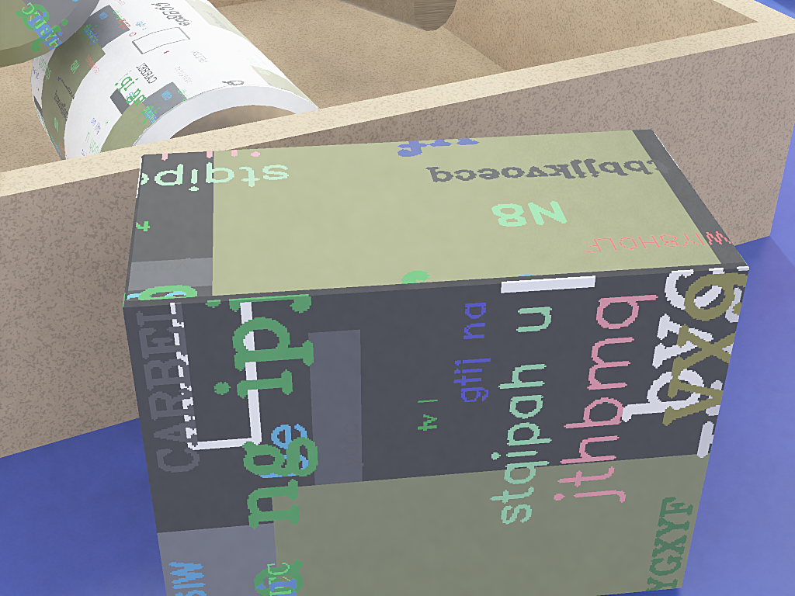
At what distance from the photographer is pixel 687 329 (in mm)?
224

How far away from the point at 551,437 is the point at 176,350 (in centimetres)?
7.8

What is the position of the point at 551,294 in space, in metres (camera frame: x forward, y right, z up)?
(0.215, 0.029, 0.001)

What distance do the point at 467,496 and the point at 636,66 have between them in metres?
0.152

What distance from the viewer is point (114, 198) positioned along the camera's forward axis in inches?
11.00

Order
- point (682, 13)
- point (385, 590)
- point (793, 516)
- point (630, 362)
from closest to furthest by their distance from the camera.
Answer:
point (630, 362)
point (385, 590)
point (793, 516)
point (682, 13)

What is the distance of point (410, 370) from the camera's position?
22.1 cm

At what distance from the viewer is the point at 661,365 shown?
228 mm

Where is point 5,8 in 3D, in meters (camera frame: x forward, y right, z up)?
(0.333, -0.113, 0.084)

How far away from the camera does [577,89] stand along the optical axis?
328 mm

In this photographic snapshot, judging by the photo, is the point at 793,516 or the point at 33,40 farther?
the point at 33,40

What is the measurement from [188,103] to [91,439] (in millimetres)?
94

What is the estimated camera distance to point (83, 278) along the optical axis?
0.941ft

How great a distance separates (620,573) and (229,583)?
88 millimetres

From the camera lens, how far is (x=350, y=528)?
0.796 feet

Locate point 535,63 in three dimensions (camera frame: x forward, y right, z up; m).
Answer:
(0.488, 0.058, 0.099)

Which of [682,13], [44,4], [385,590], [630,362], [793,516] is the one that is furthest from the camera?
[682,13]

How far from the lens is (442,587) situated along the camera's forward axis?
256 millimetres

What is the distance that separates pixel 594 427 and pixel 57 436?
5.91 inches

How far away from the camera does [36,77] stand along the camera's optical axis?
1.262ft

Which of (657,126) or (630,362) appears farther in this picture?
(657,126)

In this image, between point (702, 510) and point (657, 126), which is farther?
point (657, 126)

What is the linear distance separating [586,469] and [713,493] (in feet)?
0.222
